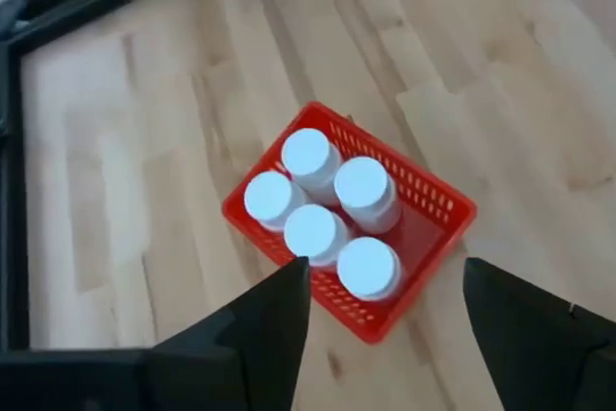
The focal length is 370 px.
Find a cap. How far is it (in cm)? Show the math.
Position in the image: (317, 232)
Endpoints: (287, 219), (340, 249)
Apparent size = sqrt((340 - 287)^2 + (249 - 219)^2) = 61 px
Actual size ≈ 4.1 cm
Depth = focal length * actual size / apparent size = 370 * 4.1 / 61 = 24.9 cm
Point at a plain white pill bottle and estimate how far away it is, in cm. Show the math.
Position in the image: (309, 154)
Endpoints: (299, 184), (336, 148)
Apparent size = sqrt((336 - 299)^2 + (184 - 148)^2) = 52 px
Actual size ≈ 3.5 cm
Depth = focal length * actual size / apparent size = 370 * 3.5 / 52 = 24.9 cm
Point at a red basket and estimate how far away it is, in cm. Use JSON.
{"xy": [438, 211], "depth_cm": 27.5}
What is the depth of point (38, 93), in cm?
44.3
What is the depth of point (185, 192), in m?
0.356
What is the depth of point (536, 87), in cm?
31.1
